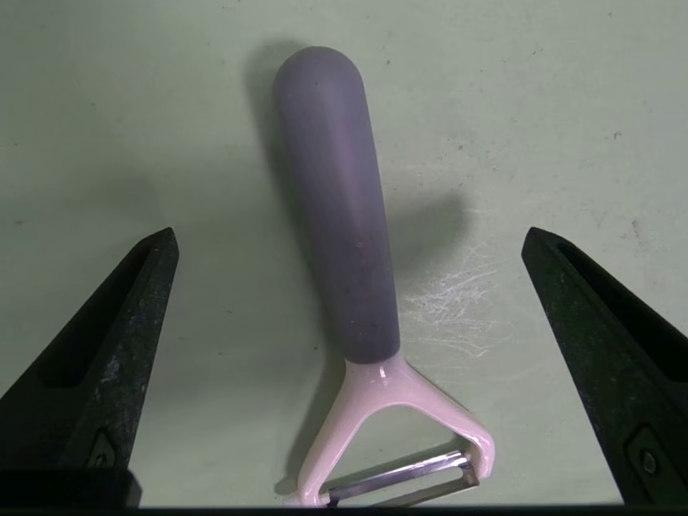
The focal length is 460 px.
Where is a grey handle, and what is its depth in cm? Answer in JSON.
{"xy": [318, 88], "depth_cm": 11.0}
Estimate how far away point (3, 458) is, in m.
0.061
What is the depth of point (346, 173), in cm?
11.5
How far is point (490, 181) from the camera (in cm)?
14.5
